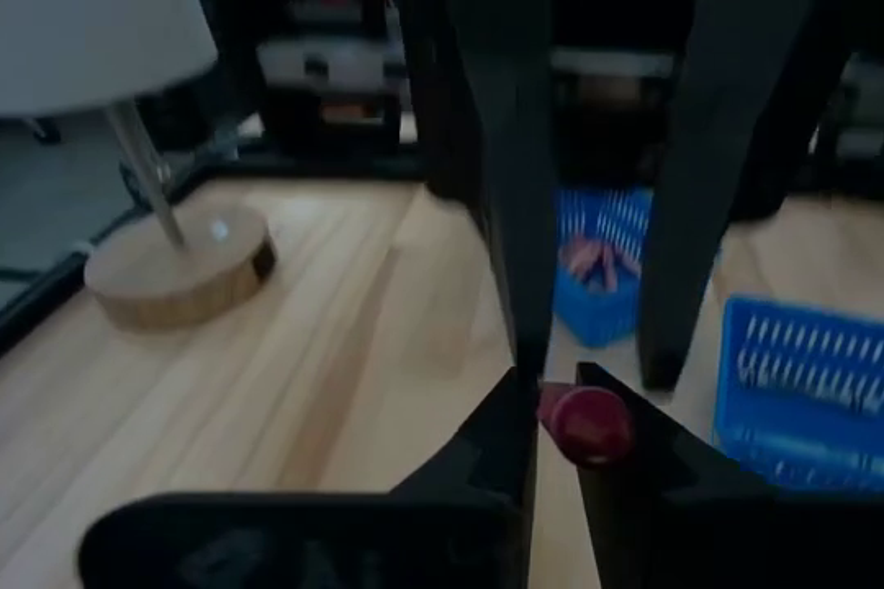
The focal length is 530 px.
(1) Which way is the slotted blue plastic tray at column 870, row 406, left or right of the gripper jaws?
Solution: Right
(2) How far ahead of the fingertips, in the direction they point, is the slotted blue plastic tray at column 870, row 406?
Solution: 18.6 cm
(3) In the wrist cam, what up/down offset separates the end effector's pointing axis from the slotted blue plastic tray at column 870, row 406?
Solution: 11.7 cm down
